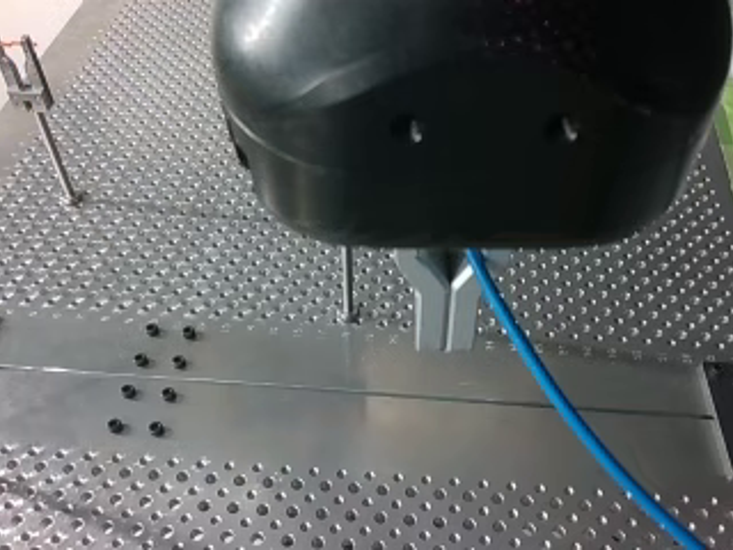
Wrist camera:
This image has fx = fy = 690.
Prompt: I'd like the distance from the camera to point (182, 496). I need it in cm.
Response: Close to 48.0 centimeters.

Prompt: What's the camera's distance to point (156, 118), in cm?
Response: Estimated at 78.2 centimeters.

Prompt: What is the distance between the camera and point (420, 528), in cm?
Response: 46.4 centimeters, roughly.

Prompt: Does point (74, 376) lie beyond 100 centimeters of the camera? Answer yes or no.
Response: no

